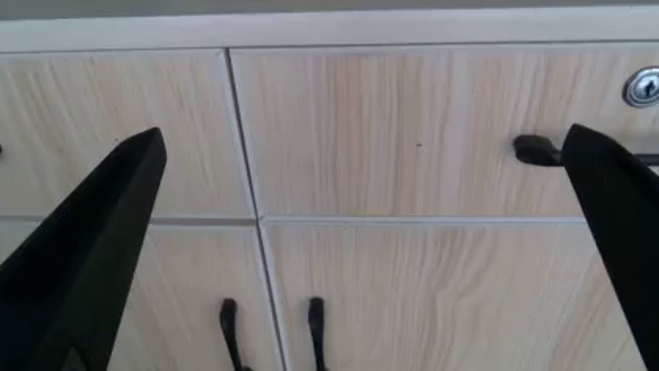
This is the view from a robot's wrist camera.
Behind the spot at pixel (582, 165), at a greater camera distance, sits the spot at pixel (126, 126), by 16.7 centimeters.
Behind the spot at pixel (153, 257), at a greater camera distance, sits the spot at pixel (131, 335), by 7.8 centimeters.
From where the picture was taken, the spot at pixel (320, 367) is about 42.0 centimeters away.
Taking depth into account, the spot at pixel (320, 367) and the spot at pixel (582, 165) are 34.6 centimeters apart.
